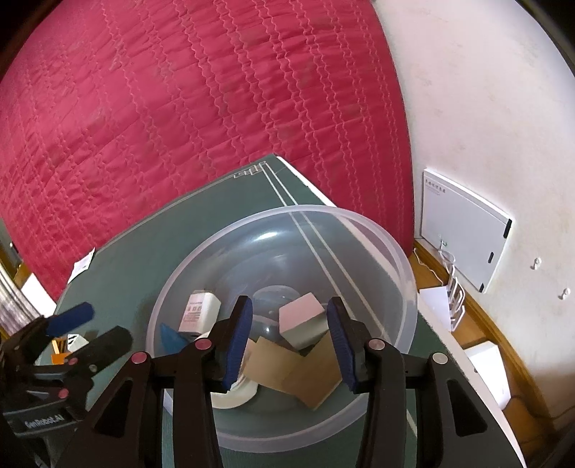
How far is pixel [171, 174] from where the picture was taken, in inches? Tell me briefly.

About 21.1 inches from the camera.

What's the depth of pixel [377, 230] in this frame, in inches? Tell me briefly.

Close to 6.8 inches.

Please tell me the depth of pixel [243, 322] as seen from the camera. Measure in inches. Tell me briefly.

Close to 3.8 inches.

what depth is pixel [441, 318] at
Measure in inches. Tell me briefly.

It's roughly 27.6 inches from the lens.

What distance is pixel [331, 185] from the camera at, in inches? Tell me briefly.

That's 26.5 inches.

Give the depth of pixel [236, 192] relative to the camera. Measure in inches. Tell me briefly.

About 16.7 inches.

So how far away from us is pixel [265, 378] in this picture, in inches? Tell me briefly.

4.9 inches, roughly.

